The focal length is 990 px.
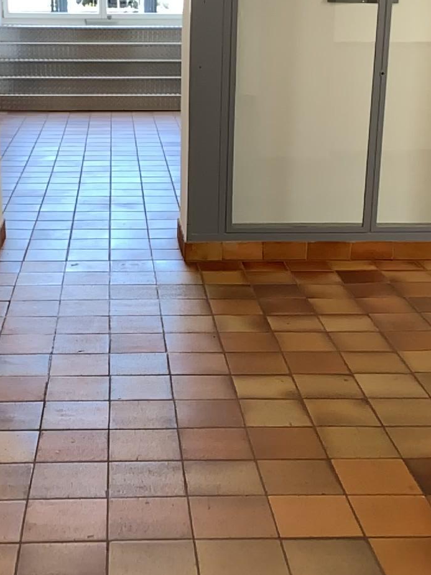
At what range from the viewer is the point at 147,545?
2.88 metres

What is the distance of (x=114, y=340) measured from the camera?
445 cm

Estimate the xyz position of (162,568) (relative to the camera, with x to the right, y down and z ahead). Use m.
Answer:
(-0.15, 0.77, 2.77)

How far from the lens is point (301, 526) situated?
3.00 m

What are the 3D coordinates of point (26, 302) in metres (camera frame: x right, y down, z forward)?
(-0.94, 0.08, 4.90)

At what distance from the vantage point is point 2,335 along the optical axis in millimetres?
4464

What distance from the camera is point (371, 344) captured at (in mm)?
4461

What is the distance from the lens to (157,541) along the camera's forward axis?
2.90 m

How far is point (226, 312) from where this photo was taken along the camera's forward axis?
483 centimetres

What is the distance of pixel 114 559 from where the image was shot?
9.19ft

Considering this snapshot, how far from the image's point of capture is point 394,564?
111 inches
